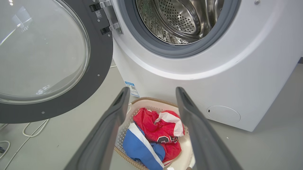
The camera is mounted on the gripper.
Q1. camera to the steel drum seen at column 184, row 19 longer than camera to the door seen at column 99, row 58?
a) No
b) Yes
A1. b

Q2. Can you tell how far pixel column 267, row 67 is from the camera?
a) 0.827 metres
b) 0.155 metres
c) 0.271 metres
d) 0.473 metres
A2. c

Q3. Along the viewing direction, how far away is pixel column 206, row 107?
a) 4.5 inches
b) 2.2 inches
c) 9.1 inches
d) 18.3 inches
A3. d

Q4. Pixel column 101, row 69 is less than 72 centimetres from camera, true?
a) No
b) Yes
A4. b

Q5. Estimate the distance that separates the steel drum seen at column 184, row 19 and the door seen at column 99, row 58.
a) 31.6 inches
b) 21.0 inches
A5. b

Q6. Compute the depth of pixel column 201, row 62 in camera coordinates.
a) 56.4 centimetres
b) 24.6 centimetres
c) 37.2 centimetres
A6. c

